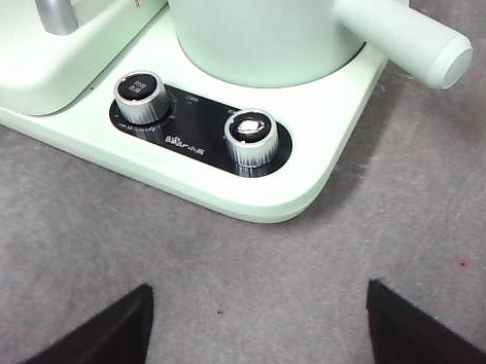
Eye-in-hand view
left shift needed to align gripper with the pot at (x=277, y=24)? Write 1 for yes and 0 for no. 0
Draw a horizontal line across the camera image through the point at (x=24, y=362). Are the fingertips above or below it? In the camera image, the fingertips are above the point at (x=24, y=362).
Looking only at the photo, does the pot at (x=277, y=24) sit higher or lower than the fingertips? In the photo, the pot at (x=277, y=24) appears higher than the fingertips.
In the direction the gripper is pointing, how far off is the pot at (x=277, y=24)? About 7.9 in, forward only.
